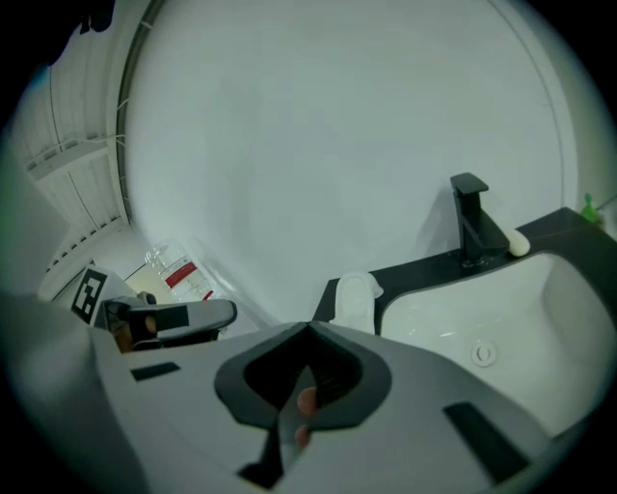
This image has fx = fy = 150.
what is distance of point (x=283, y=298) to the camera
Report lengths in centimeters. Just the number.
63.6
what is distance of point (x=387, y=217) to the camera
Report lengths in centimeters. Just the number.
29.8
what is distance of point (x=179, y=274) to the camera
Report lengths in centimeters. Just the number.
60.5
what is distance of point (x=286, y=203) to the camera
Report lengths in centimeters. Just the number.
37.3
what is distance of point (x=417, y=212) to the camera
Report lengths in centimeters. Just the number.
26.4
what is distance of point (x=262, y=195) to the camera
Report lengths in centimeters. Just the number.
38.8
